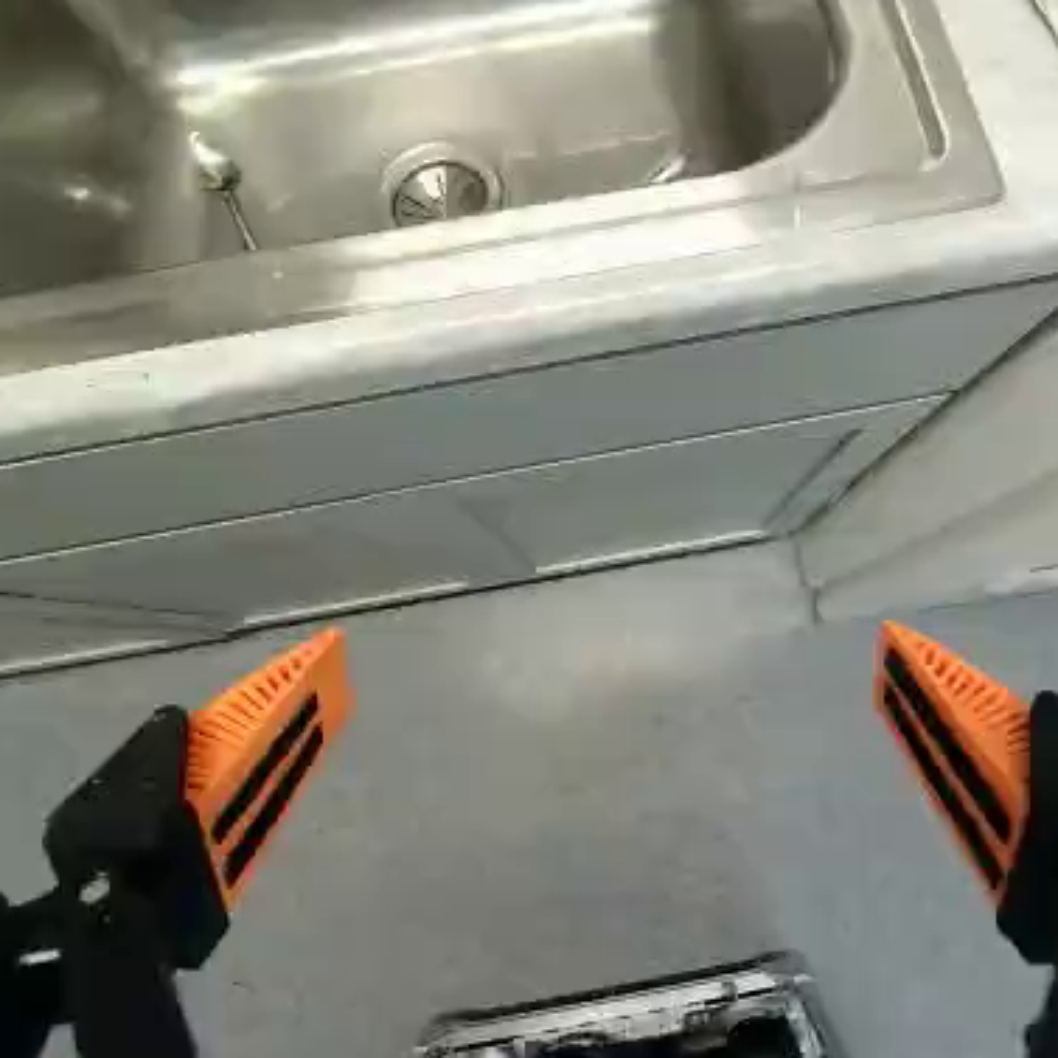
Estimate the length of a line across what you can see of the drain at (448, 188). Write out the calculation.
True span ~ 8.7 cm
Edge pixels: (392, 197), (494, 181)
Apparent span = sqrt((494 - 392)**2 + (197 - 181)**2) = 103 px
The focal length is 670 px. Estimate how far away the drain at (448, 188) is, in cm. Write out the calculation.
Distance from the camera = focal length * true span / apparent span = 670 * 8.7 / 103 = 56.6 cm
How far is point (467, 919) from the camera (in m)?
1.026
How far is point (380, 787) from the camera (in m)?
1.081
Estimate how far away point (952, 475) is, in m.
0.576
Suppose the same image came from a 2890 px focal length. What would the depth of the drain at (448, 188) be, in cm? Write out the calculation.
Distance from the camera = focal length * true span / apparent span = 2890 * 8.7 / 103 = 244.1 cm
